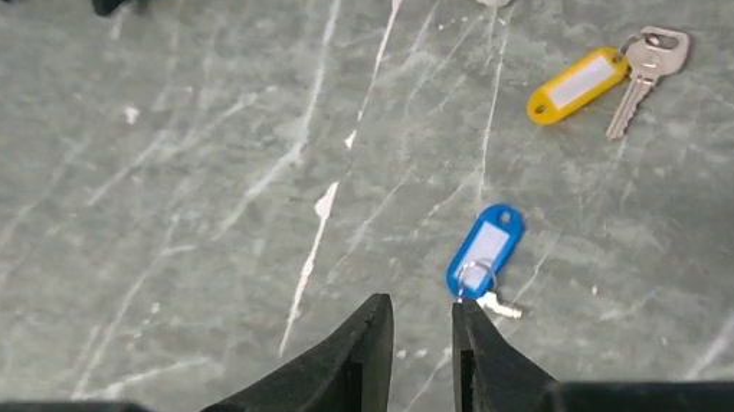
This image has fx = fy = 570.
The yellow key tag at [600, 69] is where the blue key tag at [488, 245] has to end up. Which way does it move, left or right? Format: JSON
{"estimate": "right"}
Picture-wise, does getting the blue key tag at [488, 245] to the yellow key tag at [600, 69] require moving it down or up? Format: JSON
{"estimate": "up"}
